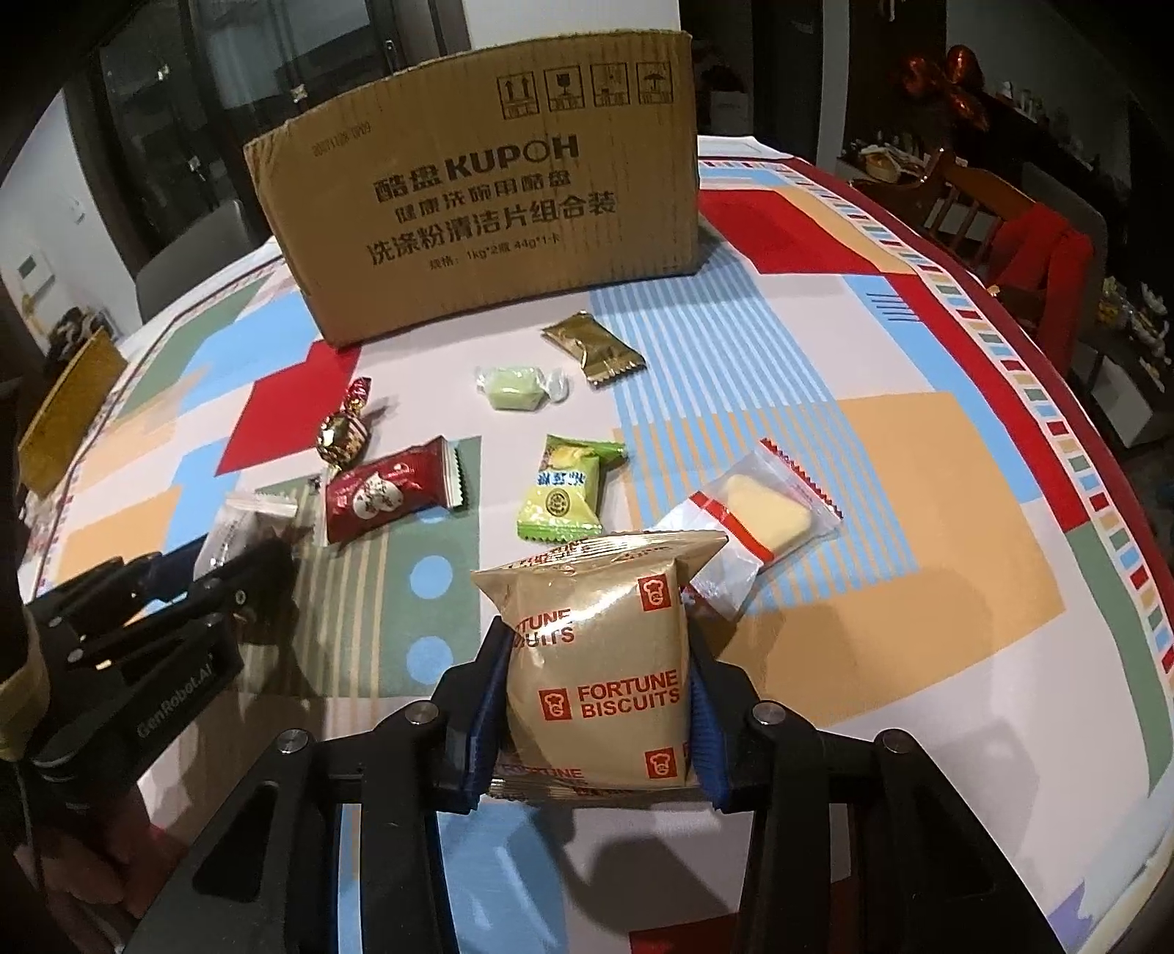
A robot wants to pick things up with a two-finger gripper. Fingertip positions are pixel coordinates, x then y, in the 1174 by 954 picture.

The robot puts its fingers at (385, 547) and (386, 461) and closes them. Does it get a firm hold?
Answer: Yes

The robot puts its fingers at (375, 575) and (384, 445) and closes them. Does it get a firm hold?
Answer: Yes

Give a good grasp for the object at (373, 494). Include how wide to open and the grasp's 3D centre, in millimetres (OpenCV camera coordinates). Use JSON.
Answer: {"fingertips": [[386, 565], [403, 437]], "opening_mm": 63, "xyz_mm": [-80, -4, 170]}

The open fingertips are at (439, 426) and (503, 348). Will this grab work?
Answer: No

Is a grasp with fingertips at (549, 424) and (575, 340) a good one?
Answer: No

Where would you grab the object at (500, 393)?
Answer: [[495, 440], [533, 352]]

